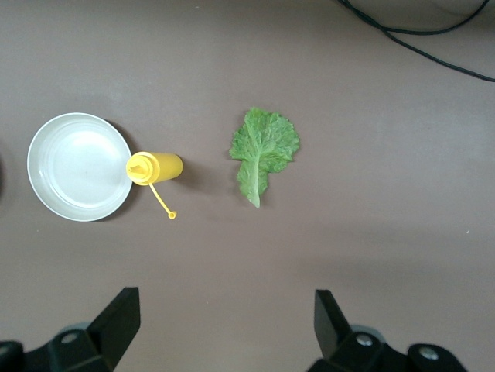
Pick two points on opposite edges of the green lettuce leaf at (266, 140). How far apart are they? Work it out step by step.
True span ≈ 13.9 cm
Endpoints: (238, 180), (283, 117)
Apparent span = √((283 − 238)² + (180 − 117)²) = 77 px
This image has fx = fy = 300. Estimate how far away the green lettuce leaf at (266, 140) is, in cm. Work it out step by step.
Depth = focal length × true span ÷ apparent span = 300 × 13.9 ÷ 77 = 54.2 cm
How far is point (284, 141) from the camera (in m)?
0.540
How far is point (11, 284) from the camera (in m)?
0.601
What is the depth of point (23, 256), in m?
0.593
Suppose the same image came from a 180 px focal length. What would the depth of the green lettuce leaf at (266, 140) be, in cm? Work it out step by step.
Depth = focal length × true span ÷ apparent span = 180 × 13.9 ÷ 77 = 32.5 cm
